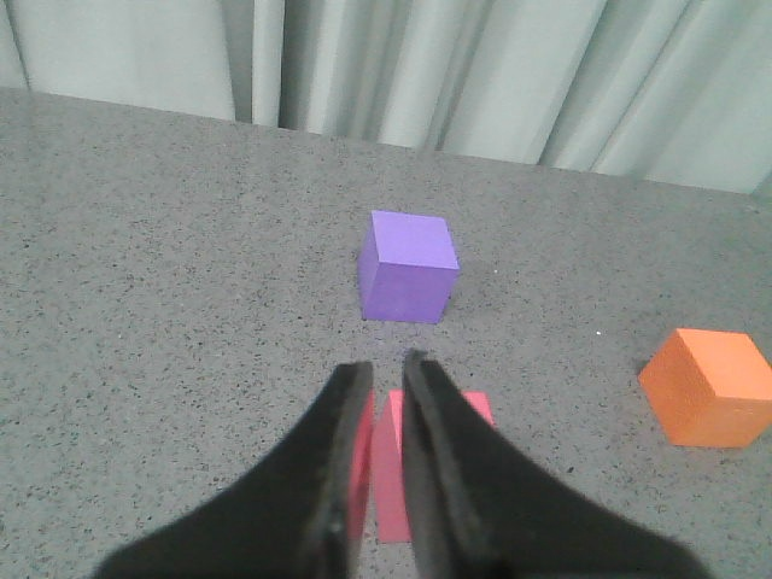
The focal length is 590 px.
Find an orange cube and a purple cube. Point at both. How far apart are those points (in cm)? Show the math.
Orange cube: pixel (706, 382), depth ≈ 39.8 cm
Purple cube: pixel (408, 264), depth ≈ 42.0 cm
Difference across the image ≈ 21.3 cm
Depth difference = 42.0 − 39.8 = 2.2 cm
Straight-line distance = √(difference across the image² + depth difference²) = √(21.3² + 2.2²) = 21.4 cm
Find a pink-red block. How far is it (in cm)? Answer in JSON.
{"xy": [387, 437], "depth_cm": 33.1}
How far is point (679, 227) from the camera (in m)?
0.660
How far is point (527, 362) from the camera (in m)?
0.457
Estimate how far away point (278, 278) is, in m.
0.466
